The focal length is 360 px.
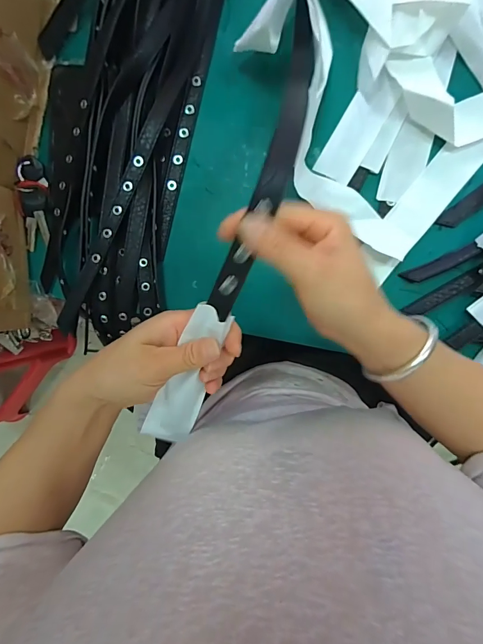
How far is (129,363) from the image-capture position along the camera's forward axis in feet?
0.891

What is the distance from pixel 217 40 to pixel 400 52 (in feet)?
0.662

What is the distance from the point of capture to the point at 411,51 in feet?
1.242

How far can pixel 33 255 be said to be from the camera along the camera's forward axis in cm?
45.3

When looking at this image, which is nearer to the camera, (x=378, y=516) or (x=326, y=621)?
(x=326, y=621)

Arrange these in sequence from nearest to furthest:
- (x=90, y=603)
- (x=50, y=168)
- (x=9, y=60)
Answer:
(x=90, y=603), (x=9, y=60), (x=50, y=168)

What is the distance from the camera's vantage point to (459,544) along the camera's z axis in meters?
0.208

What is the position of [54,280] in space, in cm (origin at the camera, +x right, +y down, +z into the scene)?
(-23.2, -5.1, 44.9)

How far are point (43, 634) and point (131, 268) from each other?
326mm

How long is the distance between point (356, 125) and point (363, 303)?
0.874ft

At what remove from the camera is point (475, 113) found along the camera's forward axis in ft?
1.257

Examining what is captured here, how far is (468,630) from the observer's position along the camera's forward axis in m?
0.169

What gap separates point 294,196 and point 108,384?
0.272 m

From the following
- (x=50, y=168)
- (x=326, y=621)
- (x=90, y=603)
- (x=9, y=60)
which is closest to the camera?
(x=326, y=621)

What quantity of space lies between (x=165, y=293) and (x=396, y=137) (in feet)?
1.038

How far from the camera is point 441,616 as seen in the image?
0.572 feet

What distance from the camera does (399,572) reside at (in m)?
0.194

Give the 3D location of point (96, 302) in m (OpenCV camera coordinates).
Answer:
(-0.177, -0.024, 0.439)

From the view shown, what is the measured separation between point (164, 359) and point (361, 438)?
0.554 ft

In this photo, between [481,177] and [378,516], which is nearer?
[378,516]

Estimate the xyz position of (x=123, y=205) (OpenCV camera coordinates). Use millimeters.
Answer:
(-134, -132, 410)

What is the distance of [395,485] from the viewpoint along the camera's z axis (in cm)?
24.4

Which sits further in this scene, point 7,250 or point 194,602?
point 7,250
